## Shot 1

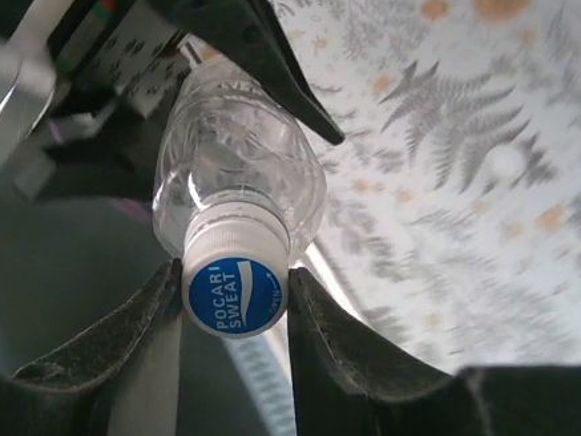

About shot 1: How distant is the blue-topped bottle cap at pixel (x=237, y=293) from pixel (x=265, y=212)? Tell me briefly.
About 3.7 centimetres, straight-line.
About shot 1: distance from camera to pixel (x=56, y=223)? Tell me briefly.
Somewhere near 64.8 centimetres.
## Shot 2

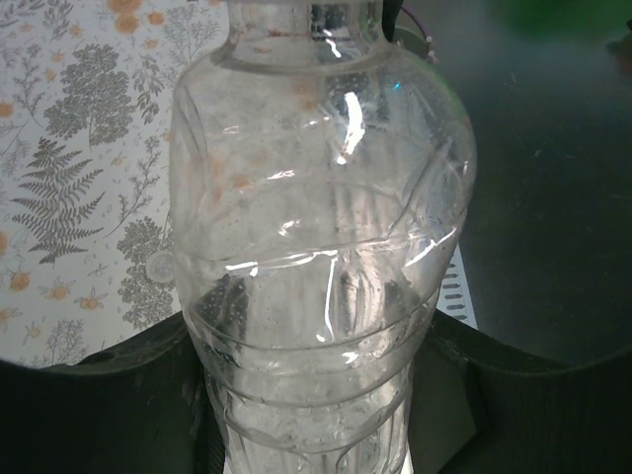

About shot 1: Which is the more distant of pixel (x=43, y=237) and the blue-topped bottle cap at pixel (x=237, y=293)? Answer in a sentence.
That would be pixel (x=43, y=237).
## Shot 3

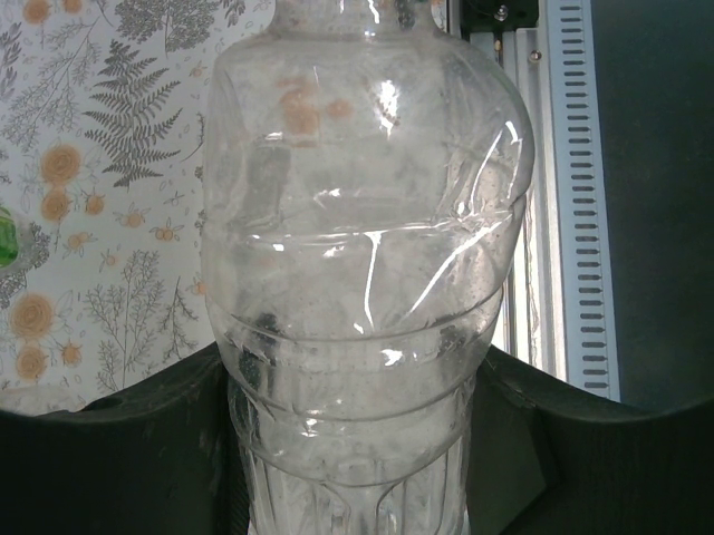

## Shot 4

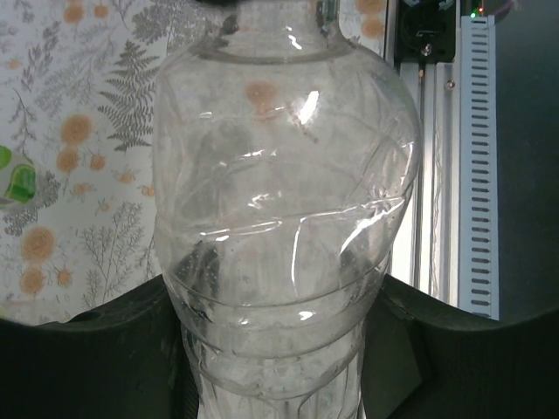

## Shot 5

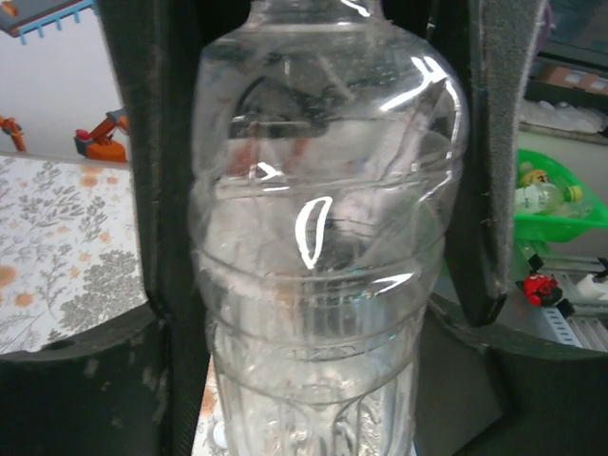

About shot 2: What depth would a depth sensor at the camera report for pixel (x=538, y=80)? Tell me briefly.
Depth: 50.3 centimetres.
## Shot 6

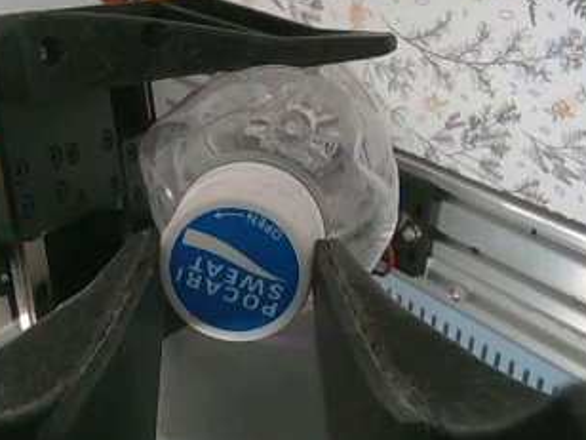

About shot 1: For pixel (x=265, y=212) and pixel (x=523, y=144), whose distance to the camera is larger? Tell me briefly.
Pixel (x=523, y=144), I'd say.
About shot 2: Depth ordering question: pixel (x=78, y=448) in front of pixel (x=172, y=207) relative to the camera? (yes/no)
Yes
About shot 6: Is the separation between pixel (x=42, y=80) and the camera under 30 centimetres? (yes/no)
Yes
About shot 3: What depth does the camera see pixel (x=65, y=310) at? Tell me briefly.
Approximately 39.6 centimetres.
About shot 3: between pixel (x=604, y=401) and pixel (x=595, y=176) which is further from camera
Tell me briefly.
pixel (x=595, y=176)
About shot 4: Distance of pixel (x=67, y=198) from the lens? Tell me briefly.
Maybe 40.6 centimetres.
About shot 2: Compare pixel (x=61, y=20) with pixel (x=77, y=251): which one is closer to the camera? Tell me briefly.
pixel (x=77, y=251)
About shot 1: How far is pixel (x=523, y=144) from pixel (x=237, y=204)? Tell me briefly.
About 35.5 centimetres, straight-line.
